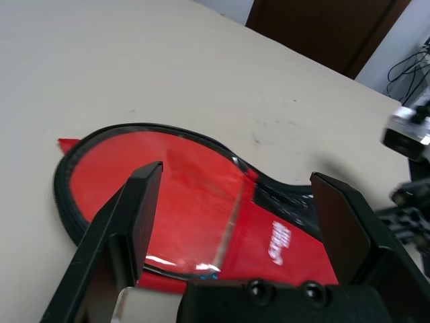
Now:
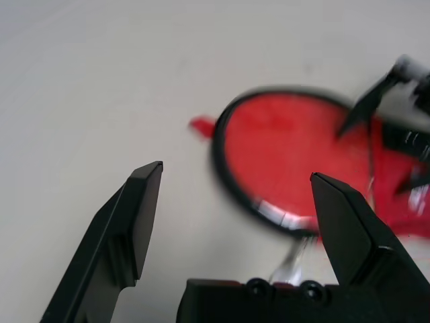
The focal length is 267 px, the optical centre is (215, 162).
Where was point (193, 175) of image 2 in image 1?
[45, 189]
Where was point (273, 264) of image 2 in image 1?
hidden
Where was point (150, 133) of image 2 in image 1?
[23, 138]
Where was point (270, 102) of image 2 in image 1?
[167, 139]
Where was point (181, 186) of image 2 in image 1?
[24, 196]
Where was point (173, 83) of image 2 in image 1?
[80, 102]
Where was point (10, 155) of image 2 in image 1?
out of view
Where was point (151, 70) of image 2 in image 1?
[64, 86]
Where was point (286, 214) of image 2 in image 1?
hidden
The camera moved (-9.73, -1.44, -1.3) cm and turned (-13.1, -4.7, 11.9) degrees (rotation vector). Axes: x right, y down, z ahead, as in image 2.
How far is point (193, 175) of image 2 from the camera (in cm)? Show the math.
Same point in image 1: (45, 189)
Lens distortion: small
With the camera's turn undone = (45, 189) rotated by (13.1, 4.7, -11.9) degrees = (78, 159)
Parallax in x = 78 - 193 = -115 px
Pixels from centre = 78 - 215 = -137 px
Depth = (focal length * move right - pixels from centre * move ahead) / parallax = (267 * (-9.73) - (-137) * (-1.3)) / (-115) = (-2597.91 - 178.1) / (-115) = -2776.01 / (-115) = 24.1 cm
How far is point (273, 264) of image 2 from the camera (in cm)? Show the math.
Same point in image 1: hidden, so can't triangulate
Depth by eye ~ 20.1 cm
